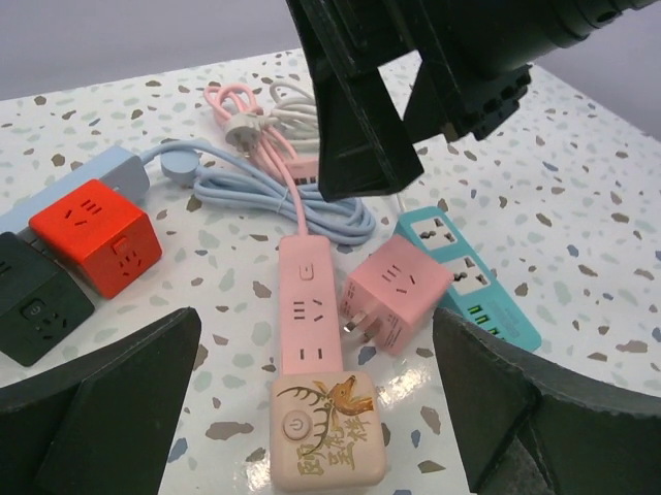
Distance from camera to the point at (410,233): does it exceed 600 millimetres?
no
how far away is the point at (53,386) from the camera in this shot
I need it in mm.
80
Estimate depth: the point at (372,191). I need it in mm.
209
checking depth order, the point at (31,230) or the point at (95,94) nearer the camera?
point at (31,230)
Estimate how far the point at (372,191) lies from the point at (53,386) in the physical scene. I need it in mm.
161
